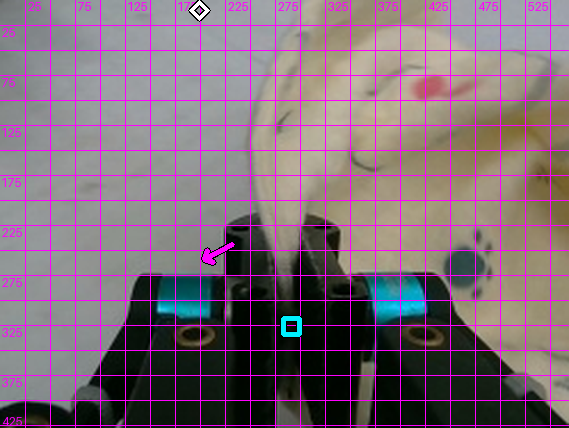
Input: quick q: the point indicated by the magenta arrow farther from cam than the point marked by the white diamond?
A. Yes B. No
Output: B.
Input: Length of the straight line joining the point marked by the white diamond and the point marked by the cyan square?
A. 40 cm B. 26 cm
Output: B.
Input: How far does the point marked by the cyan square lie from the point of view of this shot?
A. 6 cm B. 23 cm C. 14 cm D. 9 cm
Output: D.
